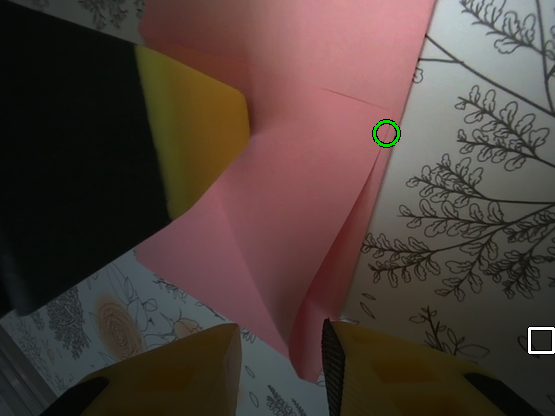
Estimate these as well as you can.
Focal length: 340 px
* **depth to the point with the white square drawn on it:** 0.075m
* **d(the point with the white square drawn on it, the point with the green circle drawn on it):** 0.059m
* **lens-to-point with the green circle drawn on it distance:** 0.083m
